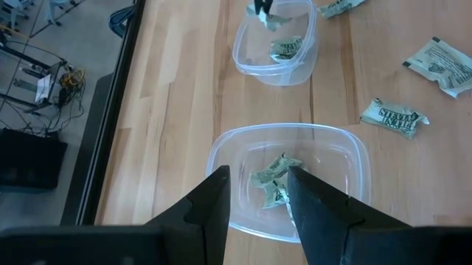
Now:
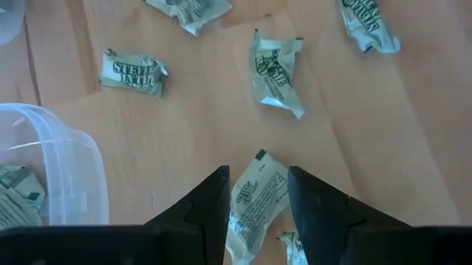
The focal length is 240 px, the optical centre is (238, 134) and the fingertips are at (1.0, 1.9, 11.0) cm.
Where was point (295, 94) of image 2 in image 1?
out of view
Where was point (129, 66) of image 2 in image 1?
[392, 112]
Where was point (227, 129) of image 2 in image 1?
out of view
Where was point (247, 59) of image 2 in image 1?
out of view
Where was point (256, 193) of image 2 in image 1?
out of view
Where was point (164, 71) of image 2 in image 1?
[426, 121]
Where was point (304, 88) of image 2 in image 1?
out of view
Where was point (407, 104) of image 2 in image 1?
out of view
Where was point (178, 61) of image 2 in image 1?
[434, 115]
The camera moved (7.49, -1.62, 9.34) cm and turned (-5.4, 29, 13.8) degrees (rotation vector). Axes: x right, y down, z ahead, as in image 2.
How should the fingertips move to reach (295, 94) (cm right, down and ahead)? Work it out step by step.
Match in image 1: out of view, so can't triangulate
Estimated depth ~ 12.9 cm
Right of the camera = (x - centre x) * depth / focal length = (295 - 238) * 12.9 / 240 = 3.1 cm
Down from the camera = (y - centre y) * depth / focal length = (94 - 134) * 12.9 / 240 = -2.1 cm
From the fingertips = (right, down, depth) - fingertips = (3.1, -2.1, 12.9) - (1.0, 1.9, 11.0) = (2.1, -4.0, 1.9) cm
Between the fingers? no
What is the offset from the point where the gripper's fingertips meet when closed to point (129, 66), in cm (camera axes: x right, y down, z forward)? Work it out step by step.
Match in image 1: (392, 112)
Lens distortion: small
Without the rotation = (392, 112) rotated by (5.4, -29, -13.8) degrees = (245, 76)
Shift in x = 245 - 129 = 116 px
Pixels from centre = 245 - 238 = 7 px
Depth = (focal length * move right - pixels from centre * move ahead) / shift = (240 * 7.49 - 7 * 9.34) / 116 = (1797.6 - 65.38) / 116 = 1732.22 / 116 = 14.9 cm
Right of the camera = (x - centre x) * depth / focal length = (129 - 238) * 14.9 / 240 = -6.8 cm
Down from the camera = (y - centre y) * depth / focal length = (66 - 134) * 14.9 / 240 = -4.2 cm
From the fingertips = (right, down, depth) - fingertips = (-6.8, -4.2, 14.9) - (1.0, 1.9, 11.0) = (-7.8, -6.1, 3.9) cm
Between the fingers? no
